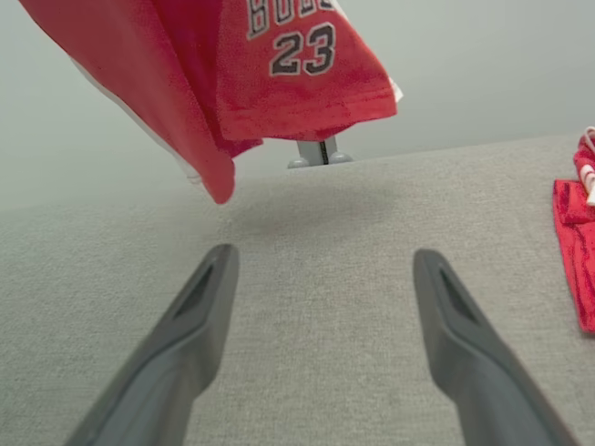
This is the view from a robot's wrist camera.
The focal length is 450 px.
The spot at [10, 313] — depth?
A. 32 cm
B. 98 cm
C. 56 cm
D. 171 cm
Answer:
A
Estimate depth: the spot at [13, 431].
A. 49 cm
B. 34 cm
C. 23 cm
D. 16 cm
Answer:
C
closer to camera: the spot at [512, 5] or the spot at [463, 381]?
A. the spot at [463, 381]
B. the spot at [512, 5]
Answer:
A
Estimate the camera's range to the spot at [497, 265].
A. 37 cm
B. 26 cm
Answer:
B
depth from camera for the spot at [471, 285]
A. 25 cm
B. 36 cm
Answer:
A
What depth would a depth sensor at the camera report for the spot at [561, 276]?
A. 11 cm
B. 24 cm
C. 5 cm
D. 53 cm
Answer:
B
